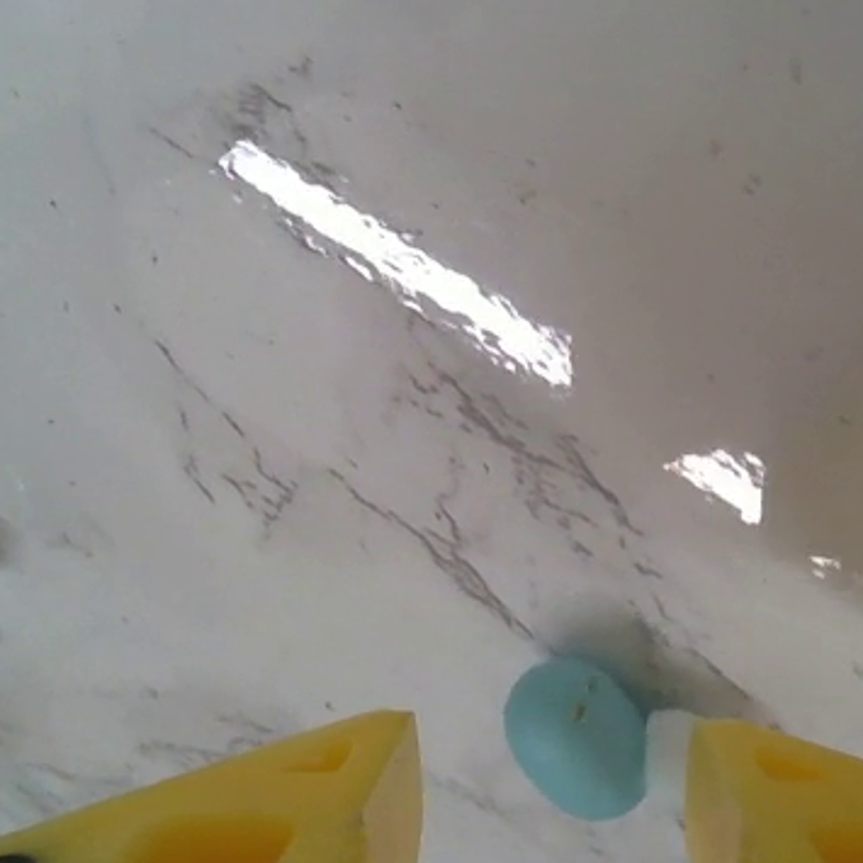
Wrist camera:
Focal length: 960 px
What gripper opening do I need for the glossy pale teal oval earbud in cm?
Answer: 2.0
The glossy pale teal oval earbud is how far from the camera in cm?
Answer: 11.4
